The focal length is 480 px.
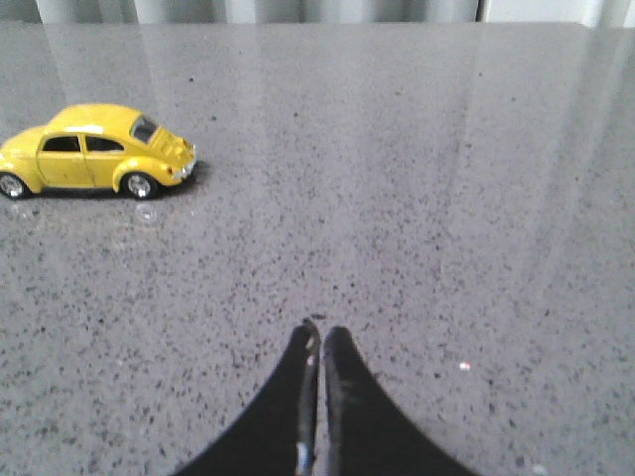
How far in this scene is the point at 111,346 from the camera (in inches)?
7.09

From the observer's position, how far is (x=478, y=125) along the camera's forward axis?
34.0cm

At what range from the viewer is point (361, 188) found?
0.891 feet

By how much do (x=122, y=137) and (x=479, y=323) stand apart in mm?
194

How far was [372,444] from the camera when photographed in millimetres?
68

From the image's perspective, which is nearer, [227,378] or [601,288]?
[227,378]

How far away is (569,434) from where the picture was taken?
0.493 feet

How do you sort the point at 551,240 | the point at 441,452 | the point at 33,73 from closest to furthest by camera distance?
the point at 441,452 → the point at 551,240 → the point at 33,73

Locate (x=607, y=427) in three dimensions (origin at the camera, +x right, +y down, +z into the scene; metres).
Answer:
(0.089, 0.062, 0.152)

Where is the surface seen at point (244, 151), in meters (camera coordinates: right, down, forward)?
(-0.049, -0.049, 0.312)

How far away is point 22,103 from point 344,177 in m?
0.276

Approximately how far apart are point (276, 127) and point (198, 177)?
0.081 meters

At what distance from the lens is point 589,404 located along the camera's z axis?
0.520ft

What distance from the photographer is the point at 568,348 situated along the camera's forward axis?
0.177 m

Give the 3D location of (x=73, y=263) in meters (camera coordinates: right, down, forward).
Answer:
(-0.111, 0.016, 0.220)

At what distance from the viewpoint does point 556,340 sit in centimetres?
18.0

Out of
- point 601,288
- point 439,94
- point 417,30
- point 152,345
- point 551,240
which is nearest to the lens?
point 152,345

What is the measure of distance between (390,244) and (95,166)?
0.158m

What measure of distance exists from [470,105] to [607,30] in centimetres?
30.1

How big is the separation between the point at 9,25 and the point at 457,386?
67.9cm

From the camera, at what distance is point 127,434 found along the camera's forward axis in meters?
0.152

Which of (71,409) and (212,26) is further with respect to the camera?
(212,26)

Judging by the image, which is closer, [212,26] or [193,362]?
[193,362]
